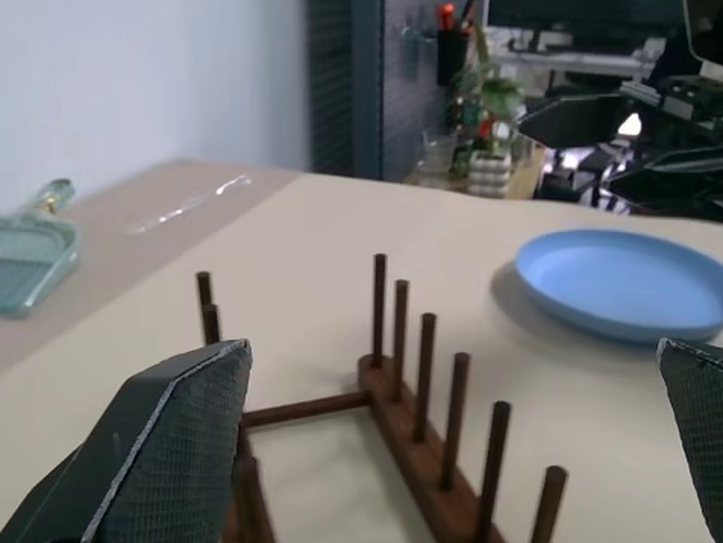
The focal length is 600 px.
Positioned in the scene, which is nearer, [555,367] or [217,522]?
[217,522]

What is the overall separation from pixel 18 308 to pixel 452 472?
35.8 cm

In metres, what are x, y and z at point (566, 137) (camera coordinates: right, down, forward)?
(0.112, -0.073, 0.324)

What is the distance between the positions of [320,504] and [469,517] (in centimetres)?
7.3

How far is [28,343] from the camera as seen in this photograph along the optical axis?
429mm

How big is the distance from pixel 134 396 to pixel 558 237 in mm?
543

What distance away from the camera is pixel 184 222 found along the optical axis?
0.64m

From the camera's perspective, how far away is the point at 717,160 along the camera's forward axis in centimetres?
28.8

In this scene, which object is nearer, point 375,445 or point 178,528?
point 178,528

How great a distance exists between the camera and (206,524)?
81mm

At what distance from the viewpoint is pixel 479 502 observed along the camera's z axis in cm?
24.2

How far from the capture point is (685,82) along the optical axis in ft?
1.03

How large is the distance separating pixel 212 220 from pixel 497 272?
304 mm

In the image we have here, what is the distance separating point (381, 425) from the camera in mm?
336

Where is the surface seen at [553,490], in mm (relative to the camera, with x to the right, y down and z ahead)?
(64, 73, 191)

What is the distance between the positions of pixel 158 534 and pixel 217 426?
0.02 m

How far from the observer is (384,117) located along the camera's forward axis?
117.8 cm

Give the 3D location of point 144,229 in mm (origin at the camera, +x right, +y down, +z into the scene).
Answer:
(-218, -41, 621)

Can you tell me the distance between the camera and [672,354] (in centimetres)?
9.6

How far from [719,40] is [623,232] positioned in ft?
1.03

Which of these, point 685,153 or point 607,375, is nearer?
point 685,153

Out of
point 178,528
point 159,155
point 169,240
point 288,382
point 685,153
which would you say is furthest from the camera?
point 159,155

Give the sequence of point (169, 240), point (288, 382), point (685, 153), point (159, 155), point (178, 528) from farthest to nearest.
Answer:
point (159, 155) > point (169, 240) > point (288, 382) > point (685, 153) > point (178, 528)
